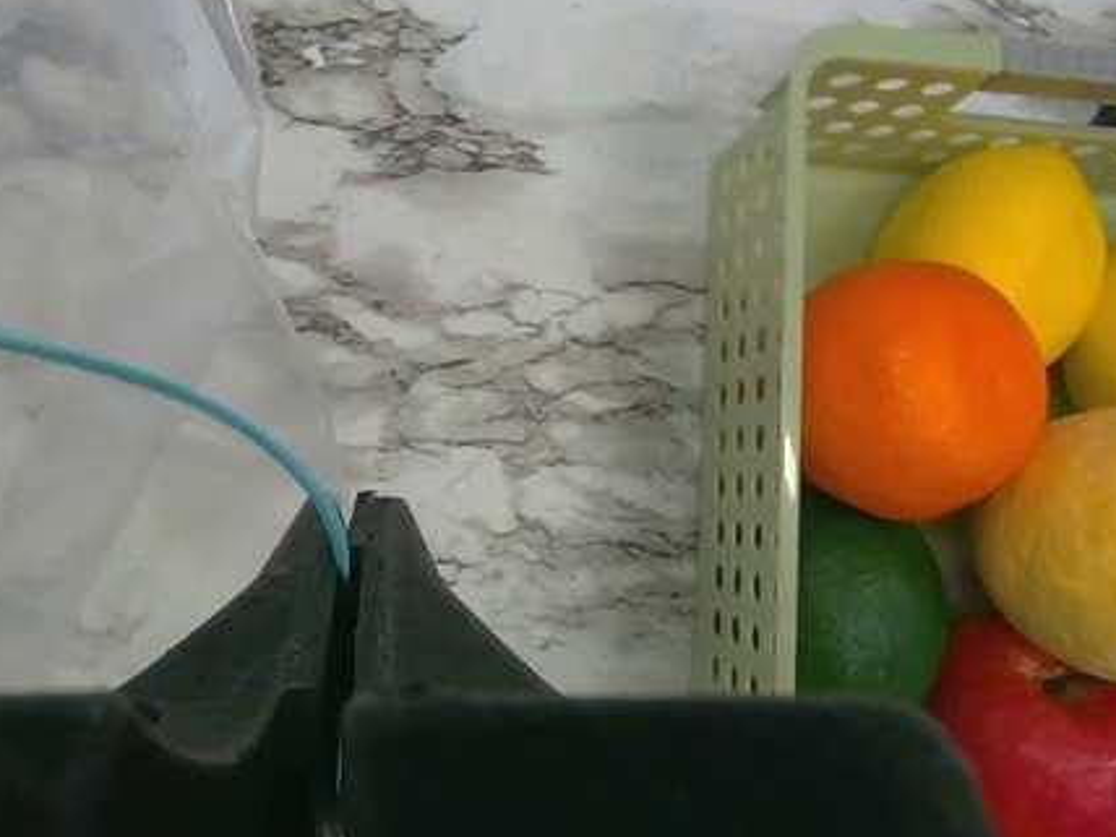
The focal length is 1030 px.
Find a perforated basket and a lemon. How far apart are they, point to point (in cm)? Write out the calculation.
Perforated basket: at (877, 102), depth ~ 31.7 cm
Lemon: at (1010, 215), depth ~ 31.8 cm
Gap in the image plane ~ 5.5 cm
Depth gap = 31.8 - 31.7 = 0.1 cm
Straight-line distance = sqrt(gap in the image plane**2 + depth gap**2) = sqrt(5.5**2 + 0.1**2) = 5.5 cm
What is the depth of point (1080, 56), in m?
0.296
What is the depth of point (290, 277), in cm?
35.2
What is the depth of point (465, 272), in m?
0.358
